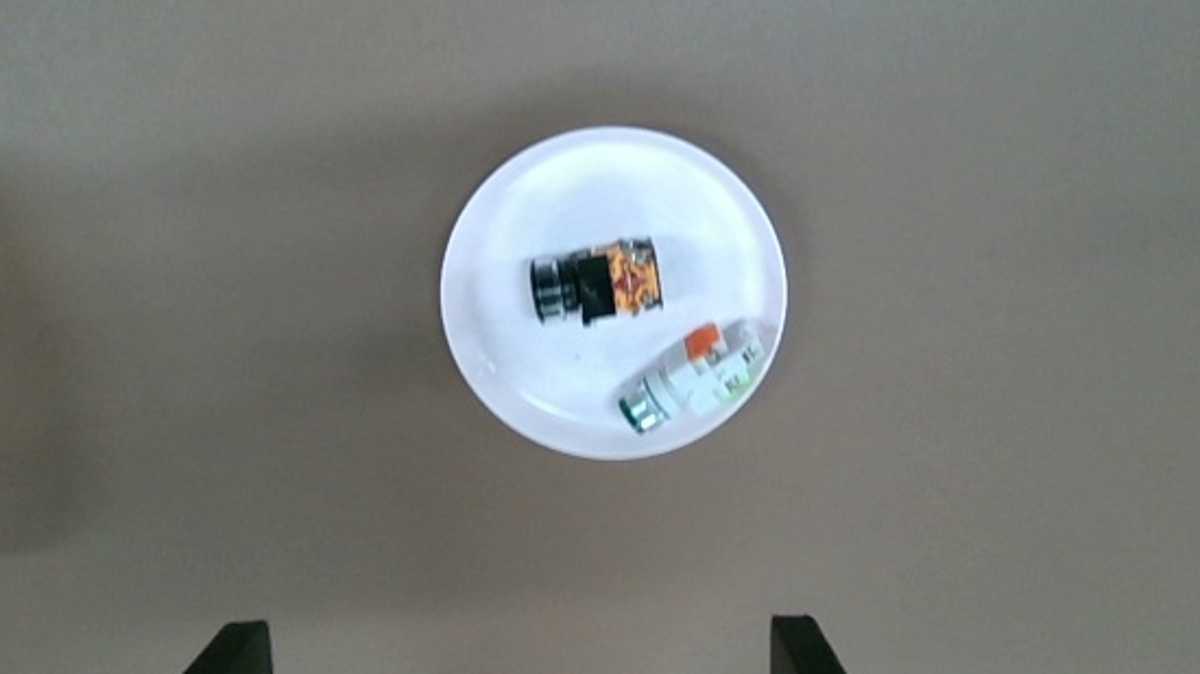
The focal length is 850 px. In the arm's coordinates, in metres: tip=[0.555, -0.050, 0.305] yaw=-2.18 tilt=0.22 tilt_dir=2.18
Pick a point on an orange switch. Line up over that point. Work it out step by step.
Orange switch: pixel (601, 282)
Going straight down, the gripper lands at: (590, 265)
Offset right in the picture: about 0.006 m
Offset up in the picture: about -0.008 m
Picture right, in the arm's axes = (cos(yaw), sin(yaw)) = (cos(-2.18), sin(-2.18)) = (-0.572, -0.820)
Picture up, in the arm's axes = (-sin(yaw), cos(yaw)) = (0.820, -0.572)
Move = offset right * picture right + offset up * picture up = 0.006 * (-0.572, -0.820) + (-0.008) * (0.820, -0.572) = (-0.010, 0.000) m
Goal = tip + move = (0.555, -0.050) + (-0.010, 0.000) = (0.545, -0.050) m
Distance to move = sqrt((-0.010)^2 + 0.000^2) = 0.010 m
Lined up before moving (within 0.02 m)? 0.010 < 0.02, so yes
